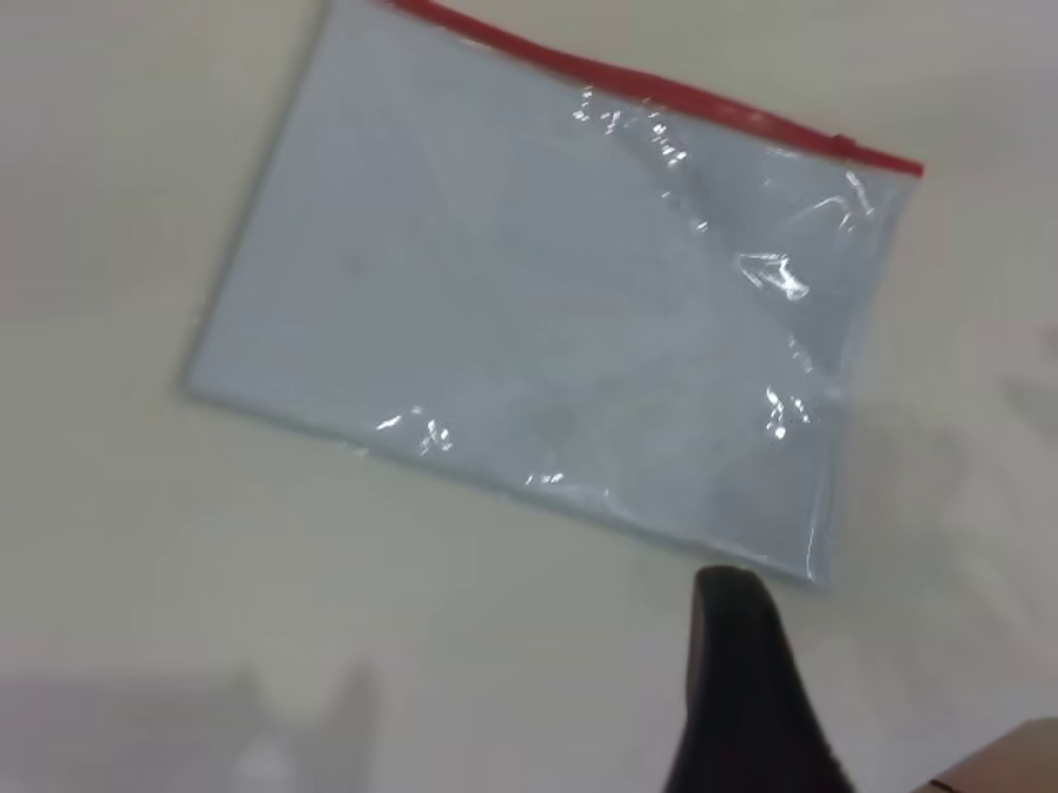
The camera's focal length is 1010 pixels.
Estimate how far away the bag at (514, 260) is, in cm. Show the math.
Real size ≈ 30.8 cm
Edge pixels: (258, 181), (847, 364)
Size in the image = sqrt((847 - 258)^2 + (364 - 181)^2) = 617 px
Distance = focal length * real size / size in the image = 1010 * 30.8 / 617 = 50.4 cm
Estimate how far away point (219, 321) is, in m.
0.45
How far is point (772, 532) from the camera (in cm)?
49.7
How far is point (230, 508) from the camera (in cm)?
42.6
